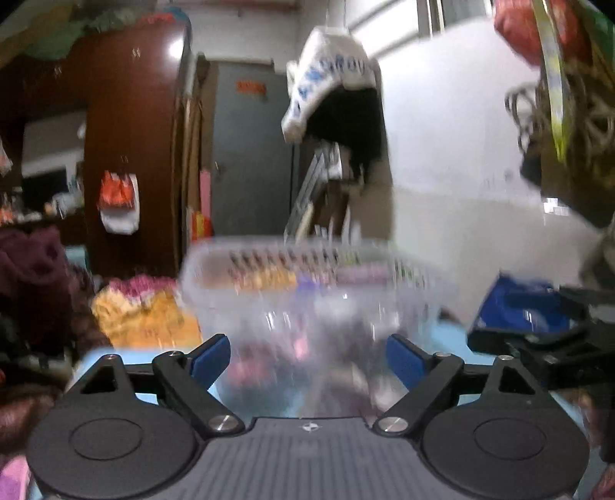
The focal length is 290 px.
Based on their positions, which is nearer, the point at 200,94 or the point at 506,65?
the point at 506,65

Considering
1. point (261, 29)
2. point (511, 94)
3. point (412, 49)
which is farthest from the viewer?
point (261, 29)

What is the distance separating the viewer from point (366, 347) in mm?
266

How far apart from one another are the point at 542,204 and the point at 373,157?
843 millimetres

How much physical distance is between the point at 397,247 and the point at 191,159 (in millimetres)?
1991

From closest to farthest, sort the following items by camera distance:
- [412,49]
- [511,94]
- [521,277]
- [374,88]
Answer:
[511,94]
[521,277]
[412,49]
[374,88]

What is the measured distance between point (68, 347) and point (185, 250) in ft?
5.892

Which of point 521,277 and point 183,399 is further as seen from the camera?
point 521,277

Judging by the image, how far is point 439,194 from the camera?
0.954m

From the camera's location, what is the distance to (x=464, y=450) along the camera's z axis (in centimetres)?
4.6

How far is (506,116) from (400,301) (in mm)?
813

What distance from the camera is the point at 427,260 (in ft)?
3.452

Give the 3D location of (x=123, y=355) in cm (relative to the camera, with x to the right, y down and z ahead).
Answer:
(-23.7, 10.6, 30.5)

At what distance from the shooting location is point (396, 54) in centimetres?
102.5

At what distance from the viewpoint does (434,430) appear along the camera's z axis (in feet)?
0.179

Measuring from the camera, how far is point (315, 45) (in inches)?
38.26

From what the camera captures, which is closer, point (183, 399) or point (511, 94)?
point (183, 399)

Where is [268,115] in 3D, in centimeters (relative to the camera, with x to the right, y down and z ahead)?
(-35.8, -145.8, 236.1)

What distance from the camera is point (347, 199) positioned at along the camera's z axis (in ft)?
5.172

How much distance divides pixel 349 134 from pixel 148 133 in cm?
162.4

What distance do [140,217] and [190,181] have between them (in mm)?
585

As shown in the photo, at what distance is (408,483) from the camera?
0.137 feet

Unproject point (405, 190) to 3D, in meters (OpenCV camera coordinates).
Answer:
(0.419, -0.353, 1.147)
